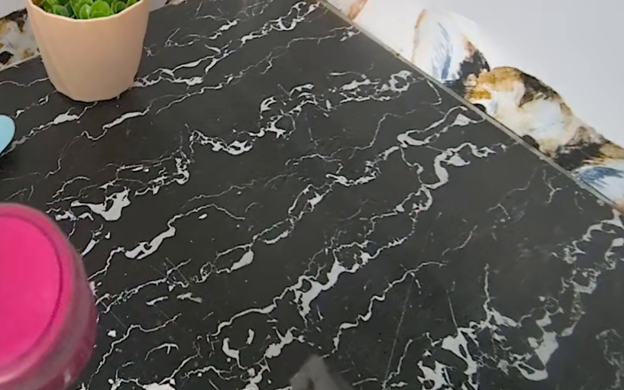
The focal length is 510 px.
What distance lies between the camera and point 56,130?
0.495 metres

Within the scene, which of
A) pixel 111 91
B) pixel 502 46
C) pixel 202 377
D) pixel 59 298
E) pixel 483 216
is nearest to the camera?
pixel 59 298

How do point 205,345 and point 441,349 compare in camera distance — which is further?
point 441,349

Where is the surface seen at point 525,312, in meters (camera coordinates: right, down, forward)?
(0.159, 0.083, 0.523)

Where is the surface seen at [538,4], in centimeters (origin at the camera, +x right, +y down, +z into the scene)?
(21.9, -18.8, 61.7)

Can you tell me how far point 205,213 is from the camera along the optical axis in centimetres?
48.8

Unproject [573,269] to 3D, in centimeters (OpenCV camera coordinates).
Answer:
(20.9, 5.2, 56.4)

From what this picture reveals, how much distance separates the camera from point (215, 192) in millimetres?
504

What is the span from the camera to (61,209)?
0.450 meters

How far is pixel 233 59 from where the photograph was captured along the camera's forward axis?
2.015 ft

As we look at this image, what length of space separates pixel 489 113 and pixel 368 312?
1.046 ft

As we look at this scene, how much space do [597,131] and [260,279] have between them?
0.385 metres

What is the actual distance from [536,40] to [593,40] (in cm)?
4.9

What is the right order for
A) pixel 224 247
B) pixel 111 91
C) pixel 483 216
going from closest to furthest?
pixel 224 247
pixel 111 91
pixel 483 216

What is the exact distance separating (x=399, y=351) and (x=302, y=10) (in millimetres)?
420

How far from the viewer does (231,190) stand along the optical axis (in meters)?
0.511

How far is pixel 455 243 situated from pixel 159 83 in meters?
0.326

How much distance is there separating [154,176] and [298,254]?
15.0cm

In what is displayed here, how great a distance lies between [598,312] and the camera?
0.543m

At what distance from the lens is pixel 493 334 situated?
0.503 meters

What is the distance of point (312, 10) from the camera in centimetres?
70.8

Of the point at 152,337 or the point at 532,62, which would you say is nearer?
the point at 152,337

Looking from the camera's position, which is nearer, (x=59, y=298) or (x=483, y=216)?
(x=59, y=298)
